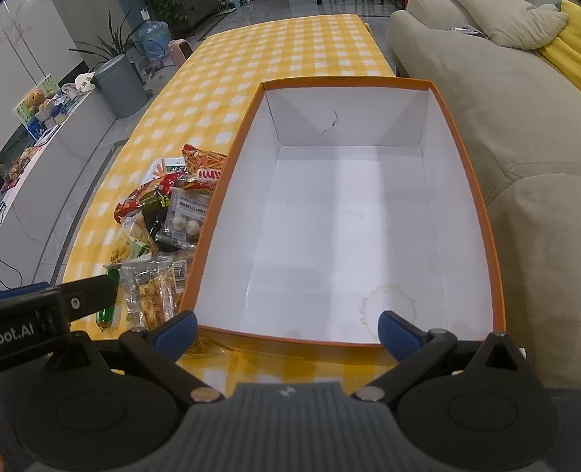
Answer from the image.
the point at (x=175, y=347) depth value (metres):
0.101
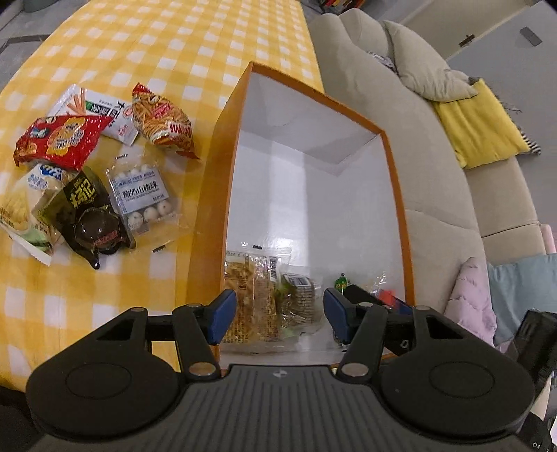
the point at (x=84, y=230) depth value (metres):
0.183
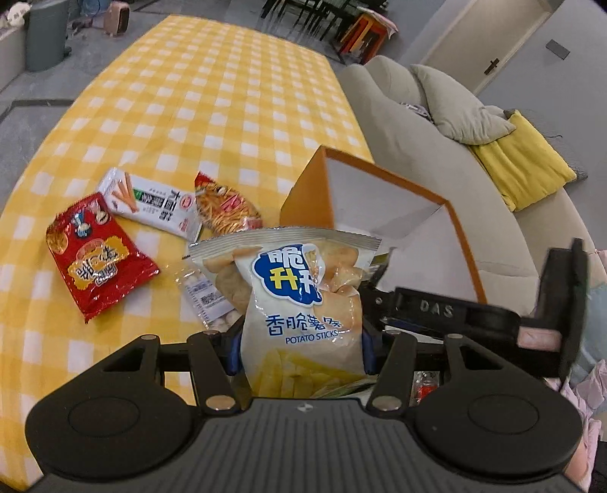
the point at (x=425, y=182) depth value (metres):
0.664
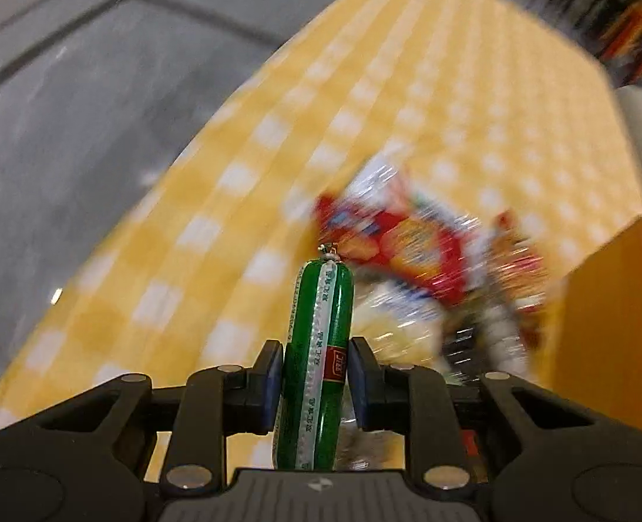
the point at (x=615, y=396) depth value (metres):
0.239
